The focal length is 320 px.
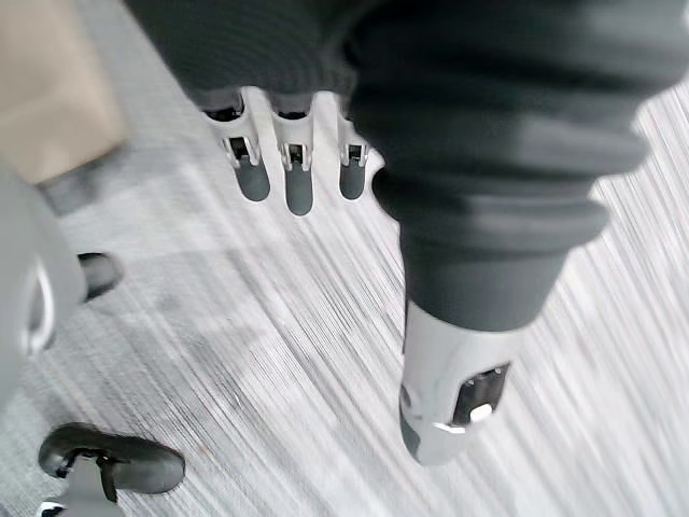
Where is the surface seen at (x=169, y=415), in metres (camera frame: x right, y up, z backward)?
(-0.282, -0.232, -0.506)

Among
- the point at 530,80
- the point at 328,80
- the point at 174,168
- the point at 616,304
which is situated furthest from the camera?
the point at 616,304

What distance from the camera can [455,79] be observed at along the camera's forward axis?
0.079 meters

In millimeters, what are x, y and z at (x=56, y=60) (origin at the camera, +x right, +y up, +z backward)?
(-297, 207, -324)

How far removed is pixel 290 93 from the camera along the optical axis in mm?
125

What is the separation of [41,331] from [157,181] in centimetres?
43.1

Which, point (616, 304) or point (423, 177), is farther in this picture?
point (616, 304)

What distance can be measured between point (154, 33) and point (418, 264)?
0.107 meters

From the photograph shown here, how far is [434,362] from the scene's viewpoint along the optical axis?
11.8 cm

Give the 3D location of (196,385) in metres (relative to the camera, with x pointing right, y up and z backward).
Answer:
(-0.248, -0.190, -0.520)

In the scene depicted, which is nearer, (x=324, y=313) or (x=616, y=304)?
(x=324, y=313)

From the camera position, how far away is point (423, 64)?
0.081 m

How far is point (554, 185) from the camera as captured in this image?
3.48 inches

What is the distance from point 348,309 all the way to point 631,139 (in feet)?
1.748

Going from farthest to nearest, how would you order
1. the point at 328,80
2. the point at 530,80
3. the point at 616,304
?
the point at 616,304
the point at 328,80
the point at 530,80

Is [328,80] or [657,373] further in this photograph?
[657,373]

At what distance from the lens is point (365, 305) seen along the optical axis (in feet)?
2.012

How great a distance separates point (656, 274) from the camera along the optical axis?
88.8 cm

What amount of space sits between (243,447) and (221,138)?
0.535m

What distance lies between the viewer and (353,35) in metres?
0.091

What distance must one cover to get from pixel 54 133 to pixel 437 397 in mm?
449

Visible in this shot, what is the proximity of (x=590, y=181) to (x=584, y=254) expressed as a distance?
0.863 m

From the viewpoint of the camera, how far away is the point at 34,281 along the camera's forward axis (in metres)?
0.157
